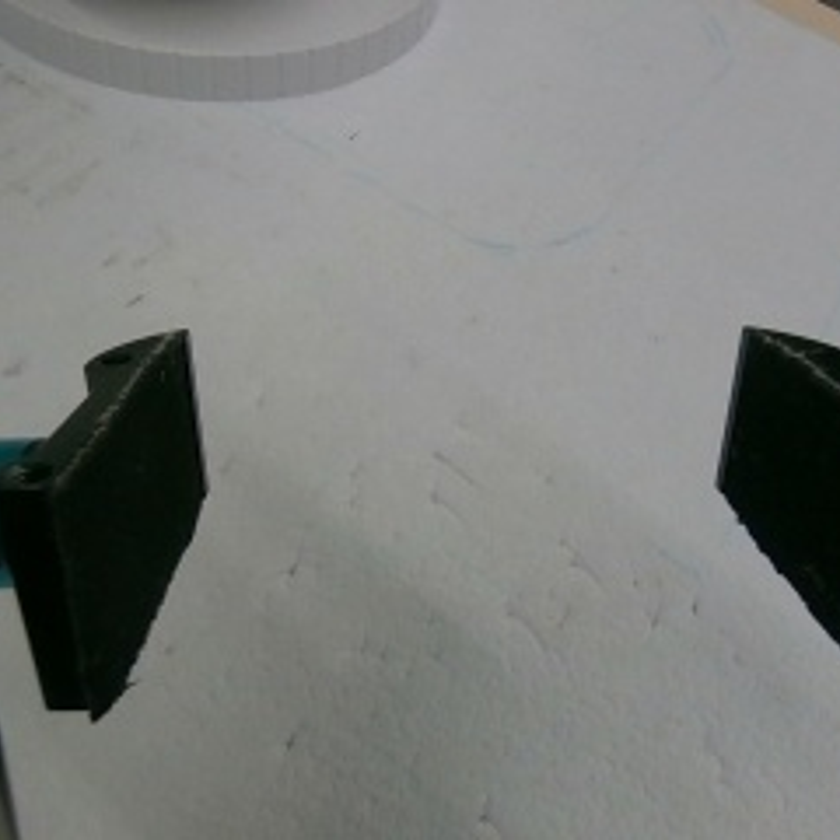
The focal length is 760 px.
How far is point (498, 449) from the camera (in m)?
0.18
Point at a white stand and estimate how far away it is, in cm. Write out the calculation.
Pixel: (169, 47)
Endpoints: (26, 50), (404, 50)
Size in the image = 404 - 26 = 378 px
True size: about 11.8 cm
Depth = focal length * true size / size in the image = 760 * 11.8 / 378 = 23.7 cm
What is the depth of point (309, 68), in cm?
23.5
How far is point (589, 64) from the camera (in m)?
0.27
